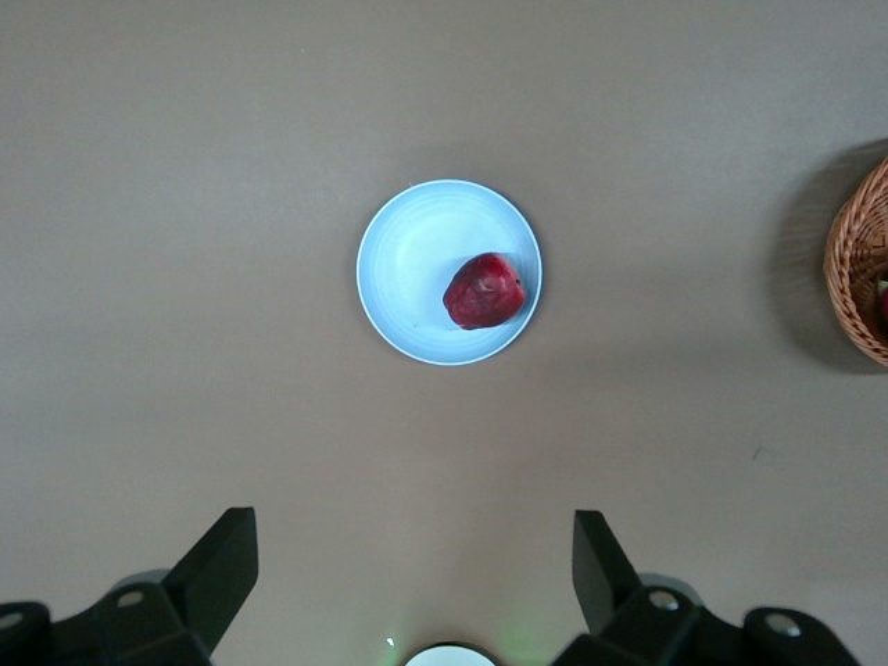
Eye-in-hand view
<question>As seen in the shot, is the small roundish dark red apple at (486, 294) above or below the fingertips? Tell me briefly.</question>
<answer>In the shot, the small roundish dark red apple at (486, 294) is above the fingertips.</answer>
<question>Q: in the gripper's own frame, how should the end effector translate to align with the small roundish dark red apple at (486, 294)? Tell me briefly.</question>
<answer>Approximately 4.7 centimetres to the right and 7.3 centimetres up.</answer>
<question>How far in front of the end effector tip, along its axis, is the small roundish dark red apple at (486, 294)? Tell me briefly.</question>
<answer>38.0 centimetres in the pointing direction.</answer>
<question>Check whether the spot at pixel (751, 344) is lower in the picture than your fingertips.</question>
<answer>No.</answer>
